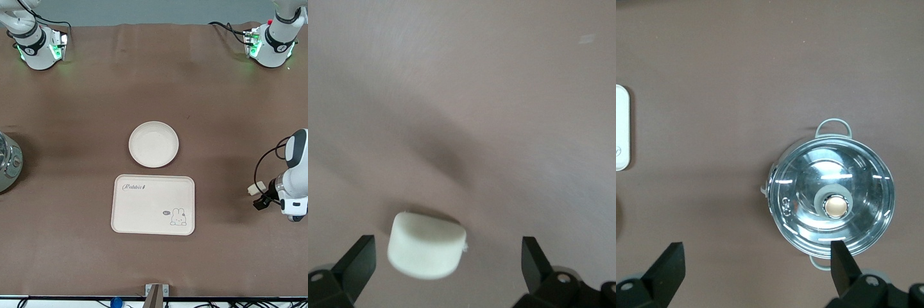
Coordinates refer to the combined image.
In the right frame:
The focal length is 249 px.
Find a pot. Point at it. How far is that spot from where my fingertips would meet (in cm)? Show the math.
Where the fingertips would meet: pixel (757, 245), depth ≈ 16.4 cm
Pot: pixel (831, 197), depth ≈ 43.9 cm
Forward = object depth − fingertip depth = 43.9 − 16.4 = 27.5 cm
Right of the fingertips ≈ 11.3 cm
Down from the fingertips ≈ 1.5 cm
Distance = √(forward² + right² + down²) = √(27.5² + 11.3² + 1.5²) = 29.8 cm
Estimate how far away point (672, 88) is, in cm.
62.0
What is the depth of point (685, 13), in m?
0.61
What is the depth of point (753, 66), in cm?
60.2
